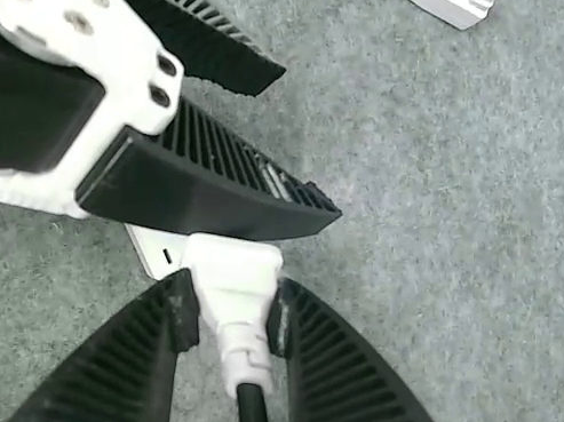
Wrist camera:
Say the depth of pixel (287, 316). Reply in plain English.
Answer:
The camera is 114 millimeters from pixel (287, 316).
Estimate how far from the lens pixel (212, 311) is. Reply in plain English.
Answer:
Somewhere near 117 millimeters.
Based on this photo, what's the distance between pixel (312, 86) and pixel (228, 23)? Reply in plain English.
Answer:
They're about 127 millimeters apart.
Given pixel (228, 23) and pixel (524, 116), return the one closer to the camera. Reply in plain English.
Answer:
Pixel (228, 23) is nearer.
